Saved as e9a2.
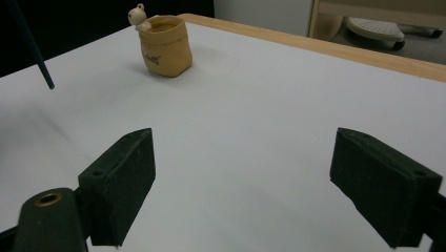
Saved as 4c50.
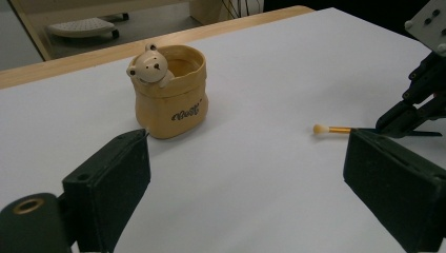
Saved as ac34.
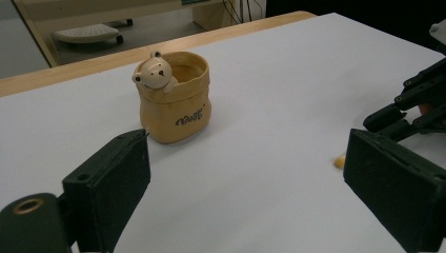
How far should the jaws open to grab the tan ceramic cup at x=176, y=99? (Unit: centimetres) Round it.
roughly 7 centimetres
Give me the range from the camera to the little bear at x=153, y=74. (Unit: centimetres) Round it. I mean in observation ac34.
roughly 20 centimetres
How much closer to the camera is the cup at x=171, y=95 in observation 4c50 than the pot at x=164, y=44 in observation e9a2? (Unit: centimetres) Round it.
12 centimetres
